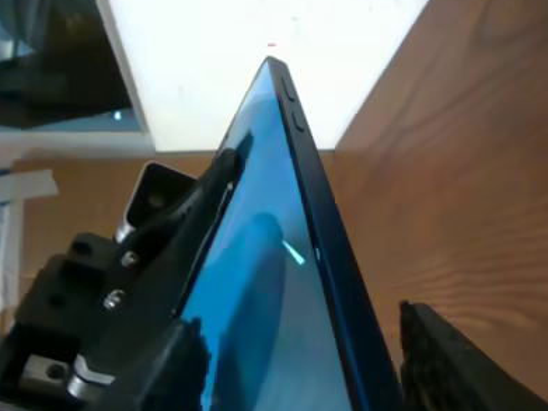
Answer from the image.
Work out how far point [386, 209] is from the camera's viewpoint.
Roughly 64.9 centimeters from the viewpoint.

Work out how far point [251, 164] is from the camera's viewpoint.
Roughly 13.9 centimeters from the viewpoint.

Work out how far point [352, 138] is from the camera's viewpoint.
Roughly 79.3 centimeters from the viewpoint.

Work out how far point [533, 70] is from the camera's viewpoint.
Roughly 33.6 centimeters from the viewpoint.

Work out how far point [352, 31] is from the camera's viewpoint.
Roughly 55.4 centimeters from the viewpoint.

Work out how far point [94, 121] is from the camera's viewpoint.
Roughly 83.2 centimeters from the viewpoint.

